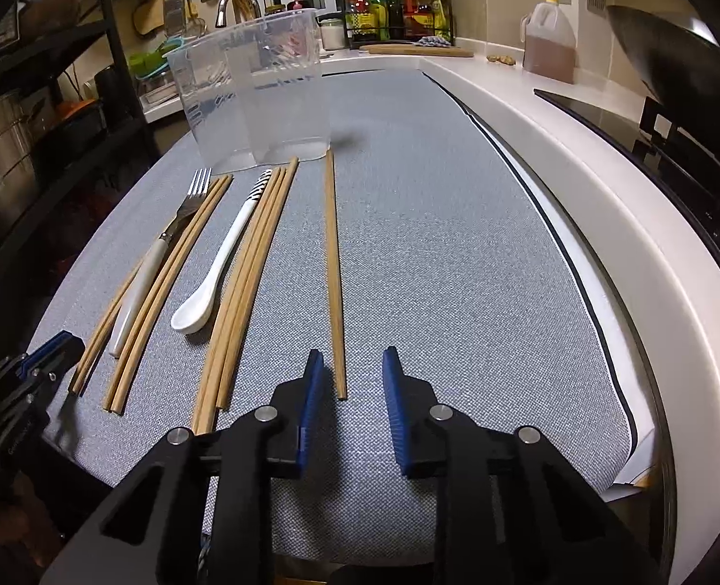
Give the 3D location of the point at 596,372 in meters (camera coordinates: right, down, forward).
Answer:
(0.121, 0.041, 0.110)

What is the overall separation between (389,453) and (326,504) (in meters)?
0.033

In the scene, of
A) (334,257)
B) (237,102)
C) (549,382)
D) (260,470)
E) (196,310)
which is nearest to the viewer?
(260,470)

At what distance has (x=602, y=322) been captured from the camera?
12.5 cm

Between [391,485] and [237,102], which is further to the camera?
[237,102]

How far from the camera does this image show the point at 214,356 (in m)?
0.134

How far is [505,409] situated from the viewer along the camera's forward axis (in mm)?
109

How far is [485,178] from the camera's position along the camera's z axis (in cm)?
22.0

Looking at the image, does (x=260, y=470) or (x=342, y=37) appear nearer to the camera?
(x=260, y=470)

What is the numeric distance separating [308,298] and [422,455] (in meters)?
0.108

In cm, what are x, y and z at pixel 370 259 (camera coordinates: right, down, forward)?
(0.6, -1.9, 17.1)

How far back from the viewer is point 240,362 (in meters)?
0.135

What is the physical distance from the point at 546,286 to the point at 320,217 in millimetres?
155

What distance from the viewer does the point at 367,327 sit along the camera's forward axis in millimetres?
143

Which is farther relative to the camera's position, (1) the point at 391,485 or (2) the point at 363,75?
(2) the point at 363,75

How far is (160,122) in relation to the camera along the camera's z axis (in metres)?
0.627

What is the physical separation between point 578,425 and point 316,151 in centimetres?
29.7

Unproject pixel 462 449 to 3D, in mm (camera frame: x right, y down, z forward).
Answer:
(26, 40, 64)

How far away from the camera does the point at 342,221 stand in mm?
196

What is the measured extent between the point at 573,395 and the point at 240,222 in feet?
0.768

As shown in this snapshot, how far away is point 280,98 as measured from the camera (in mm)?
220

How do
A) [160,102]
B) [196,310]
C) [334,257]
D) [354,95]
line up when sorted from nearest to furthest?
[196,310], [334,257], [354,95], [160,102]

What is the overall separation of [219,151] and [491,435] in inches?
12.81
